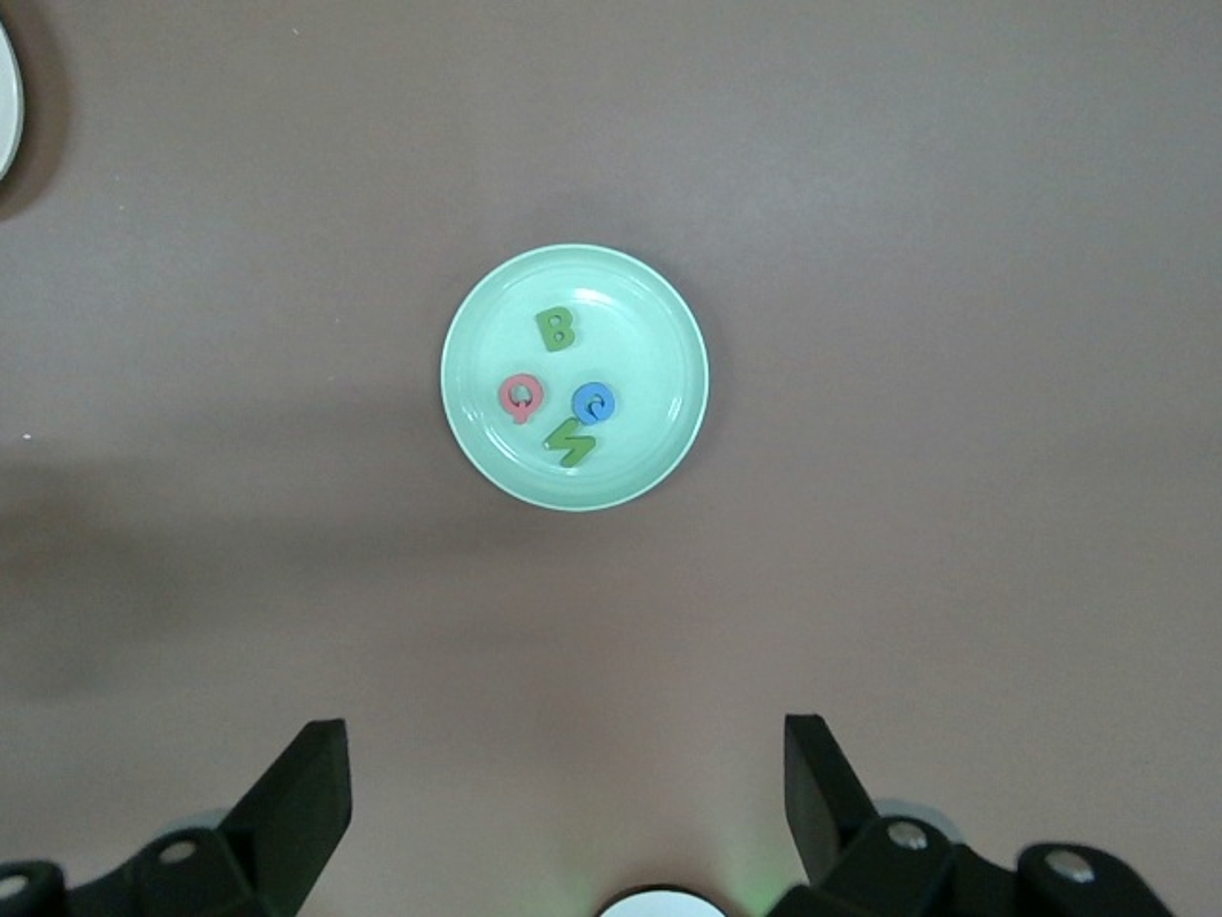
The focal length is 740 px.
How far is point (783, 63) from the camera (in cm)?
51.9
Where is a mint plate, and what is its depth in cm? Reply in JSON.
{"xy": [478, 430], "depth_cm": 56.8}
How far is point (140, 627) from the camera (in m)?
0.627
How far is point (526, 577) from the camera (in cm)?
61.2
